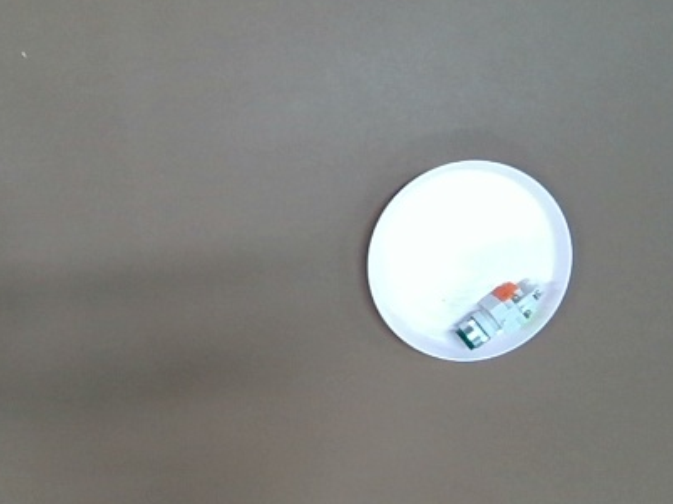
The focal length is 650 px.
Seen from the camera, point 638,148 lies at a depth of 62.4 centimeters.
From where the picture was taken, point 29,273 is about 59.2 centimeters away.
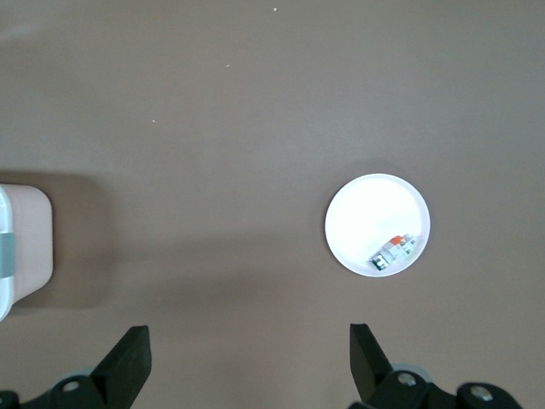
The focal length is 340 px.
Seen from the camera, point 118,180 lies at a depth of 62.8 centimeters.
From where the picture was taken, point 413,32 is about 59.6 centimeters away.
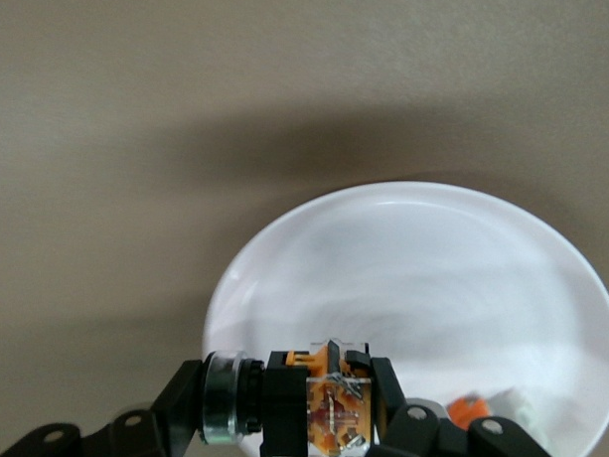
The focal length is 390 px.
Seen from the camera, point 360,368 lies at a depth of 14.7 centimeters.
From where the picture was taken, point 433,16 is about 14.8 centimeters away.
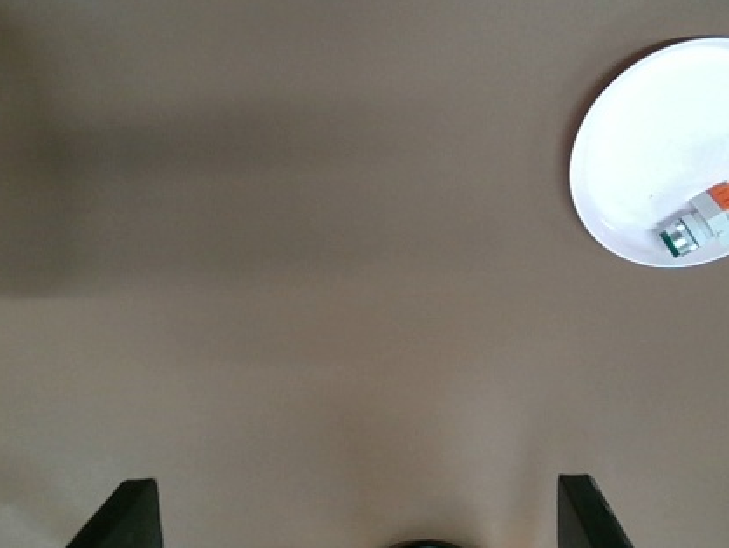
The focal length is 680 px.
Seen from the camera, point 54,35 lies at a depth of 49.0 centimeters.
From where the picture was taken, point 330,506 is about 73.0 centimeters away.
